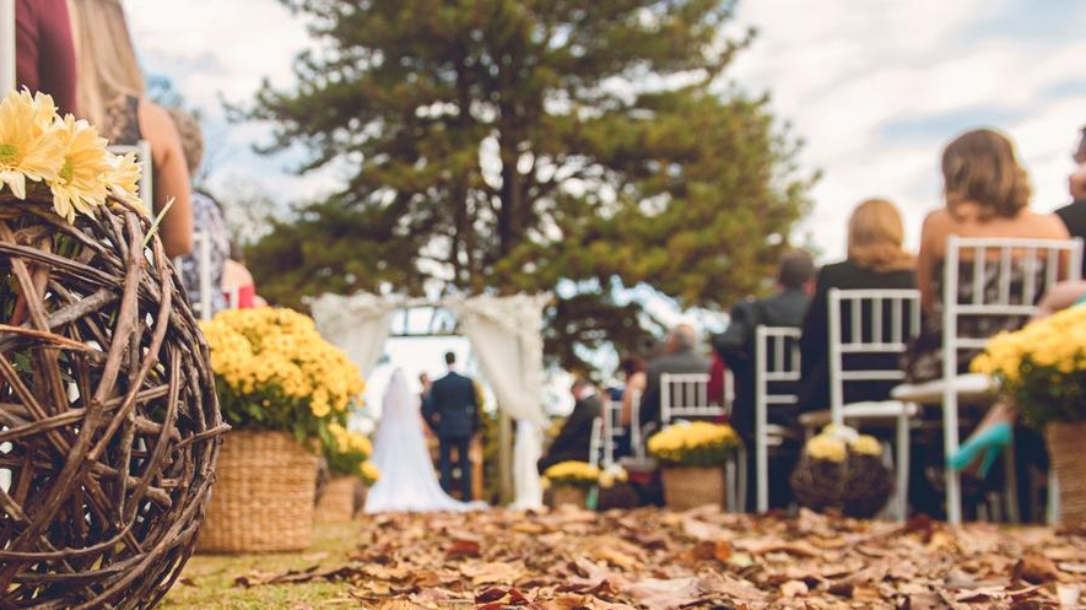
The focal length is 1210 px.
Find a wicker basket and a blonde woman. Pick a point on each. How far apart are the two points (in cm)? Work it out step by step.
Wicker basket: pixel (260, 495), depth: about 240.4 cm
Blonde woman: pixel (128, 102), depth: about 261.2 cm
Offset in the image plane: about 87.7 cm
Depth offset = 261.2 - 240.4 = 20.8 cm
Straight-line distance = sqrt(offset in the image plane^2 + depth offset^2) = sqrt(87.7^2 + 20.8^2) = 90.1 cm
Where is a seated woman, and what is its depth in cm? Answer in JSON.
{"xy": [978, 214], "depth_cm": 320.0}
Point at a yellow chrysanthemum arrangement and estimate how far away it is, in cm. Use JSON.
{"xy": [281, 373], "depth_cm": 235.7}
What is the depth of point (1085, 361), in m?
2.463
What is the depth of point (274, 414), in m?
2.405
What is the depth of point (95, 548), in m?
1.111
